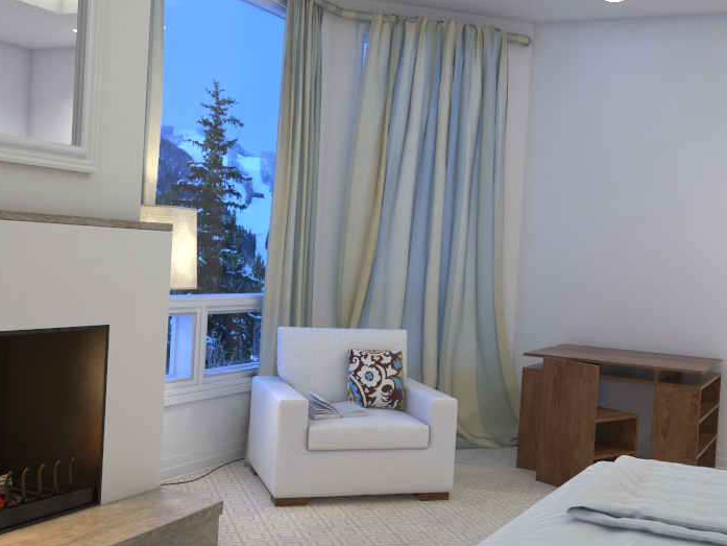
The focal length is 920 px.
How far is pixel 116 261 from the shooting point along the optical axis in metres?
3.17

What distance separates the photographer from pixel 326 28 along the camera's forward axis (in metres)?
5.15

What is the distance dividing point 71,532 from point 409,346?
2723 mm

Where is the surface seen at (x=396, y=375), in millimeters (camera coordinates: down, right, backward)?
(477, 157, -4307)

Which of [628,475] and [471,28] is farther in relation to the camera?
[471,28]

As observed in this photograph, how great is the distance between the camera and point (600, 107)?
17.4 ft

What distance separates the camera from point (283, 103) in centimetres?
472

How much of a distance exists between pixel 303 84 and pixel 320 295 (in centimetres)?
119

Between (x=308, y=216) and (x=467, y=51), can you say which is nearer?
(x=308, y=216)

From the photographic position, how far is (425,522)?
3.71 metres

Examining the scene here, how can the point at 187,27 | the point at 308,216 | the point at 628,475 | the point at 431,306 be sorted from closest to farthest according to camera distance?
the point at 628,475
the point at 187,27
the point at 308,216
the point at 431,306

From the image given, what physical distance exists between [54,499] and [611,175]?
3.55 m

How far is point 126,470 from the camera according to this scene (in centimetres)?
327

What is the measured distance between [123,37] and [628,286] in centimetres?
318

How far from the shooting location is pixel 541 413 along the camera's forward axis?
4.47 m

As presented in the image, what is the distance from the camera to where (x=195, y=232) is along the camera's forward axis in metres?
3.72

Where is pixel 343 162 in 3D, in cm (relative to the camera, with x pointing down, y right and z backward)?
(-63, -11, -525)

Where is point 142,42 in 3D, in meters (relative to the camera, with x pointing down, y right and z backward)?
(-0.82, -0.78, -3.36)

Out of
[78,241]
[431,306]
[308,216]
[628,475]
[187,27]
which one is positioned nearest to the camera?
[628,475]

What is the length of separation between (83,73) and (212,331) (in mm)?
1664

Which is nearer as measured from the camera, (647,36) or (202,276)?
(202,276)

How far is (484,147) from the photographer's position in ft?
17.5

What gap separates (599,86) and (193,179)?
2.45 meters
